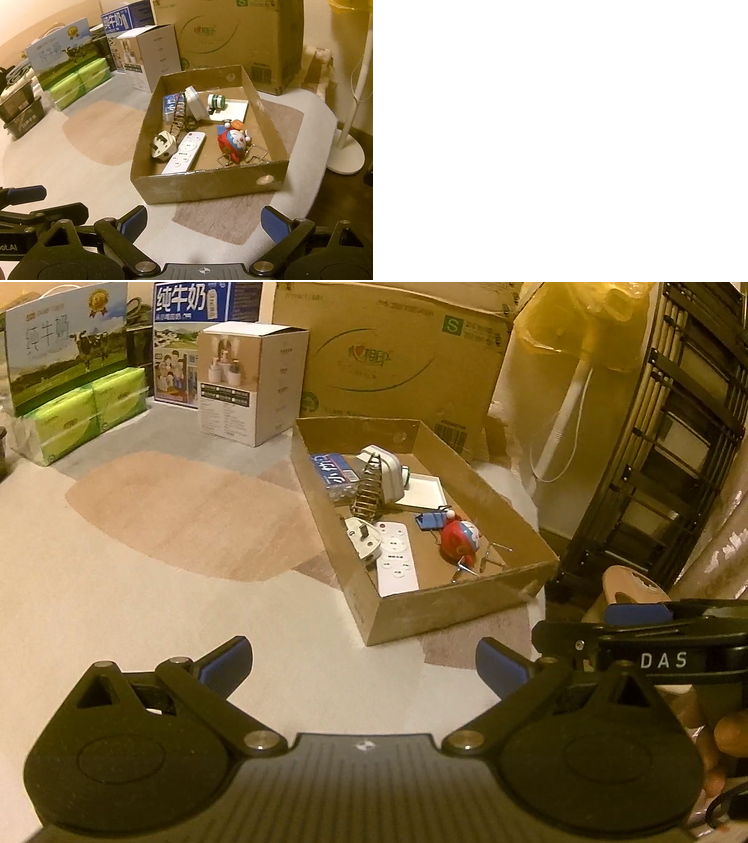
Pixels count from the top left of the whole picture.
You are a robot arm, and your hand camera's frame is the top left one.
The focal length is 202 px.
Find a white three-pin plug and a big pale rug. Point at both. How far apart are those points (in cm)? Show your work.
White three-pin plug: at (163, 146), depth ≈ 34.1 cm
Big pale rug: at (57, 179), depth ≈ 36.1 cm
Offset in the image plane ≈ 26.5 cm
Depth offset = 36.1 - 34.1 = 2.0 cm
Straight-line distance = √(offset in the image plane² + depth offset²) = √(26.5² + 2.0²) = 26.6 cm
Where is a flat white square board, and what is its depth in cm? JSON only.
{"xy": [233, 109], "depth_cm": 43.1}
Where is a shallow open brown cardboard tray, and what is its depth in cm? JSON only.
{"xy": [210, 185], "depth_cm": 26.6}
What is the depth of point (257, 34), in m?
0.378
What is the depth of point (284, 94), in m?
0.466
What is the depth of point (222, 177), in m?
0.254
